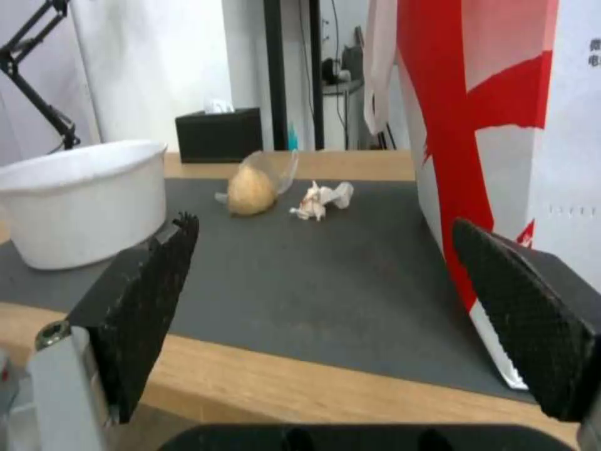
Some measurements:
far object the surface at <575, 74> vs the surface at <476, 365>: The surface at <476, 365>.
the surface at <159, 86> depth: 969 millimeters.
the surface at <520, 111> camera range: 186 millimeters.
